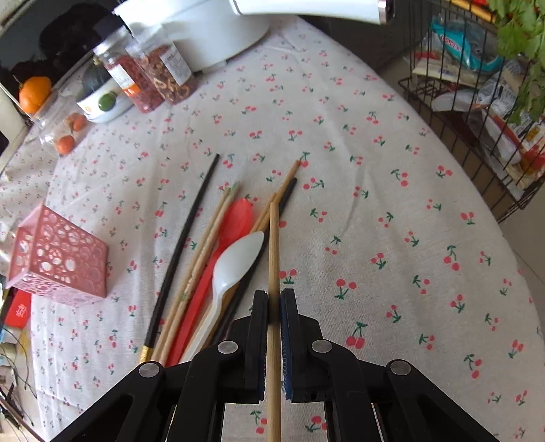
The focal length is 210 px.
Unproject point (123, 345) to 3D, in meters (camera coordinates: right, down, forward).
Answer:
(-0.145, 0.113, 0.193)

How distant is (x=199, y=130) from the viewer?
284 mm

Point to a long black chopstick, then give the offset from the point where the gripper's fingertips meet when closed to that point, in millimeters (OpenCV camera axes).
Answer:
[183, 237], offset (-84, -28, 92)

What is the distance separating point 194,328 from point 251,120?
8.70 inches

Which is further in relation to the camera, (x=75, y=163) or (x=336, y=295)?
(x=75, y=163)

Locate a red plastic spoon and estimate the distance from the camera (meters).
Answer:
(235, 221), 0.206 meters

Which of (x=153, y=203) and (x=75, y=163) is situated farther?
(x=75, y=163)

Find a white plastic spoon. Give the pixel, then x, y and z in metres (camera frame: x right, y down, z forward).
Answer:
(238, 258), at (-0.026, 0.022, 0.186)

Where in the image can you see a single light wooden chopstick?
(274, 245)

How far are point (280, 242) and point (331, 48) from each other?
307 millimetres

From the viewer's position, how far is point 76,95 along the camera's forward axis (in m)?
0.365

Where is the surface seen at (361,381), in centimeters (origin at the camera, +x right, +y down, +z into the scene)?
(2.6, 4.5, 6.1)

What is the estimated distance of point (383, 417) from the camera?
2.21 inches

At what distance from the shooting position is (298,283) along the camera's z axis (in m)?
0.179

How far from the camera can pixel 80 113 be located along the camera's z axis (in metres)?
0.395

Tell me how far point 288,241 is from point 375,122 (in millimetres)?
149

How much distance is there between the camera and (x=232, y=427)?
141 millimetres

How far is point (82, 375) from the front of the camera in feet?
0.616

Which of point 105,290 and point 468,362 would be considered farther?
point 105,290

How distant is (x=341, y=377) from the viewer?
2.48 inches

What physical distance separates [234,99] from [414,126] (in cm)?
21.7
